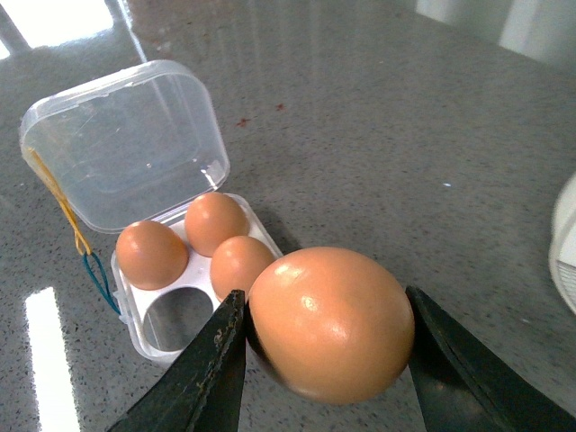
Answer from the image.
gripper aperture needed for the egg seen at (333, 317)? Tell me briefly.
Around 1.5 inches, I'd say.
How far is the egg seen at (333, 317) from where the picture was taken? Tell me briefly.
3.2 inches or so.
